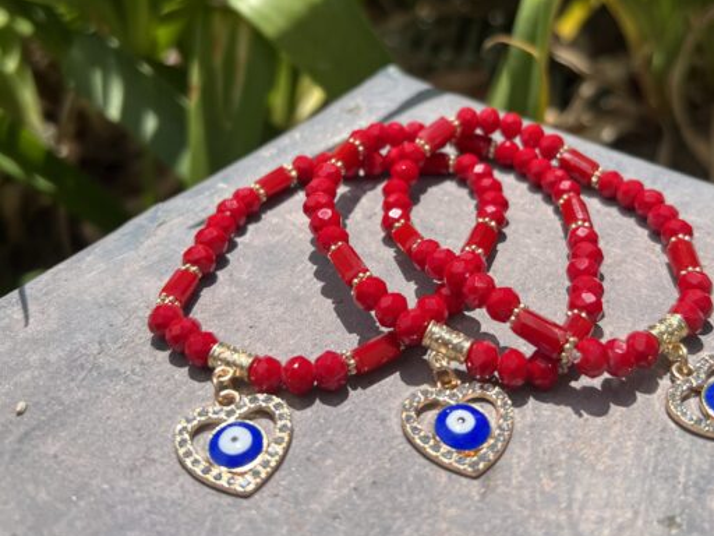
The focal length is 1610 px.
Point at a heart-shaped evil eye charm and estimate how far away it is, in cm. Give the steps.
Pixel: (459, 426)
Edge pixels: (402, 419), (511, 432)
Size in the image = sqrt((511 - 402)^2 + (432 - 419)^2) = 110 px
True size ≈ 1.7 cm
Depth = focal length * true size / size in the image = 1610 * 1.7 / 110 = 24.9 cm
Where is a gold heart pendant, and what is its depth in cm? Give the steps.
Pixel: (234, 443)
Edge pixels: (180, 462), (290, 423)
Size in the image = sqrt((290 - 180)^2 + (462 - 423)^2) = 117 px
True size ≈ 1.8 cm
Depth = focal length * true size / size in the image = 1610 * 1.8 / 117 = 24.8 cm
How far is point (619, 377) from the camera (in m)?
0.27
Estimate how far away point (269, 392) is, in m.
0.27
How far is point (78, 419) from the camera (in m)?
0.26
